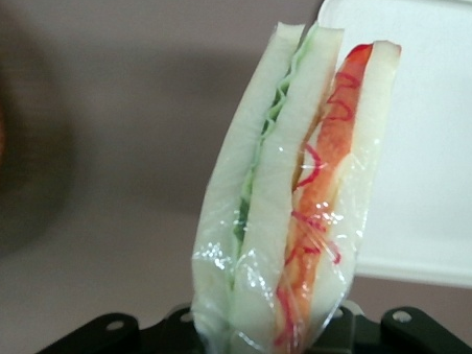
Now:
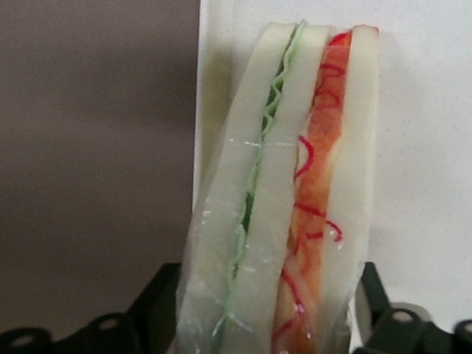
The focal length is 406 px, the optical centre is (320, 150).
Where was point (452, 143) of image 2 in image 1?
[437, 96]
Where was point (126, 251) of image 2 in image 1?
hidden
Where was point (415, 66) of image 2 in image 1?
[420, 56]
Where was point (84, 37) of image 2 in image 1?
[244, 38]
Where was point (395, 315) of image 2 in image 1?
on the gripper
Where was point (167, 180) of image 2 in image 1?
hidden
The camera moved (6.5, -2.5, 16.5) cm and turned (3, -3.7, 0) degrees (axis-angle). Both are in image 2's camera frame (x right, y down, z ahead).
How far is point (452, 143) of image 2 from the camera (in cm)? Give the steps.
In image 1: (437, 96)
Lens distortion: small
With the camera's turn undone = (437, 96) rotated by (-3, 3.7, 0) degrees = (465, 117)
Parallax in y = 117 − 143 = -26 px
Pixels from centre = 117 − 150 = -33 px
Depth = (focal length × move down − pixels from centre × move ahead) ÷ parallax = (406 × (-2.5) − (-33) × 16.5) ÷ (-26) = (-1015 − (-544.5)) ÷ (-26) = -470.5 ÷ (-26) = 18.1 cm
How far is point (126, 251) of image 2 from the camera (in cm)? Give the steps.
In image 1: hidden, so can't triangulate
Depth ≈ 20.9 cm
